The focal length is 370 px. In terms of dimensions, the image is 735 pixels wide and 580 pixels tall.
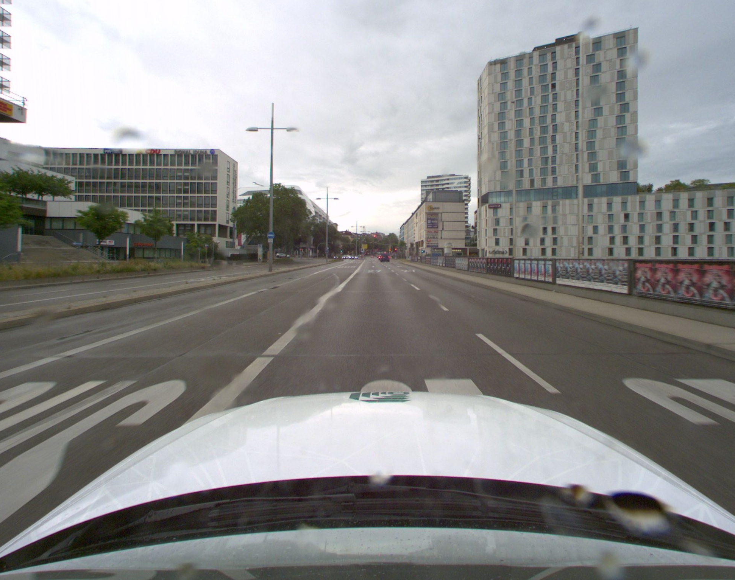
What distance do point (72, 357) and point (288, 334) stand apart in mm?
3390

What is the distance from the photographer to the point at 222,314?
10.1 meters

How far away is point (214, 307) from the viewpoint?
1148 cm

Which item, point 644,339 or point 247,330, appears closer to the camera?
point 644,339

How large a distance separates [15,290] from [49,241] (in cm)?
4357

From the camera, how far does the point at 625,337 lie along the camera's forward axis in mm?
6761

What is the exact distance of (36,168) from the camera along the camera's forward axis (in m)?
67.7

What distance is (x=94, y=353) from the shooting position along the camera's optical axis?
247 inches

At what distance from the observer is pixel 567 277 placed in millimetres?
12397

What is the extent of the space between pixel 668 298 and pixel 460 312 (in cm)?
459

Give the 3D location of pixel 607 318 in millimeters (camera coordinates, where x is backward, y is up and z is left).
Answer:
(-8095, -606, -5305)

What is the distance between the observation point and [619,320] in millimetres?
7748

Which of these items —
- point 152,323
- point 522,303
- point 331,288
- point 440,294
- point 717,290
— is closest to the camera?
point 717,290

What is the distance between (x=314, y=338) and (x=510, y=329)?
3943mm

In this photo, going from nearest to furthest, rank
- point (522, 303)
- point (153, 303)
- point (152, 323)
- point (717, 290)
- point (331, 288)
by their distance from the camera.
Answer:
point (717, 290) → point (152, 323) → point (522, 303) → point (153, 303) → point (331, 288)

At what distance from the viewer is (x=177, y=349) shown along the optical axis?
641cm

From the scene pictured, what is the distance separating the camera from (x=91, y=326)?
8.67 meters

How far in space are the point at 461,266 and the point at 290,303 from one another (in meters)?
18.0

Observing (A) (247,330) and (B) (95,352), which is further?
(A) (247,330)

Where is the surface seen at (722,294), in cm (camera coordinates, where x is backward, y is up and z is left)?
(-687, -8, -675)

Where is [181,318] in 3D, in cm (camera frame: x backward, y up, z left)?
(-955, -68, 472)

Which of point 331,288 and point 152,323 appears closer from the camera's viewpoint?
point 152,323

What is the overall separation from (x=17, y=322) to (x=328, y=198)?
6441 centimetres
